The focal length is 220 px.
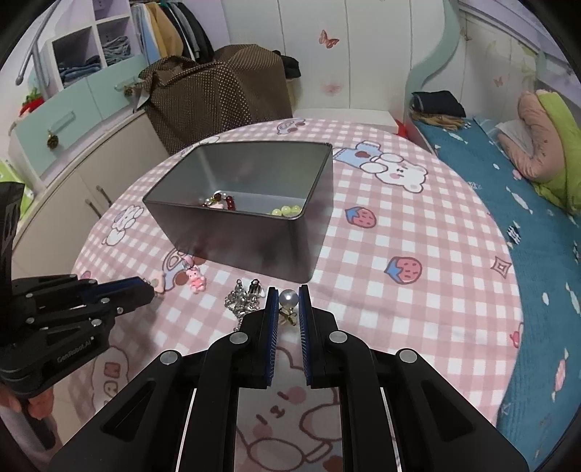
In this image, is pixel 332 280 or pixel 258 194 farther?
pixel 258 194

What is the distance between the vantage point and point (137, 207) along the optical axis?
0.932 ft

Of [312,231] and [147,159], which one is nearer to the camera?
[312,231]

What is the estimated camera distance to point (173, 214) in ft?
0.513

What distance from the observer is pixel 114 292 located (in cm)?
12.5

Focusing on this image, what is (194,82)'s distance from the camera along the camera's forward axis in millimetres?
641

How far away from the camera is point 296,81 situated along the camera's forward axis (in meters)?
1.207

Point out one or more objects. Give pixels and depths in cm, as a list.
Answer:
- tin box (251,214): 12.7 cm

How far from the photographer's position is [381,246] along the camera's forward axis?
18.0 cm

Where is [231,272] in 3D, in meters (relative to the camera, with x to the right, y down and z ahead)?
(-0.046, 0.027, 0.186)

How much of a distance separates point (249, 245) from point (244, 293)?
0.036 metres

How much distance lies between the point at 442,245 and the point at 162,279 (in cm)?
26.4

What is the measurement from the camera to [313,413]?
108mm

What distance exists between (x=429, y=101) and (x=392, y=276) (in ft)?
4.300

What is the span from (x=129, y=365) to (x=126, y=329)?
3.7 centimetres

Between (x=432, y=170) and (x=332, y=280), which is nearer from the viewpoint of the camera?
(x=332, y=280)

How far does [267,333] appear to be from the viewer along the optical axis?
84 millimetres

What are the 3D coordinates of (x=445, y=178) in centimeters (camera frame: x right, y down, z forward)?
(20.4, -8.1, 22.8)
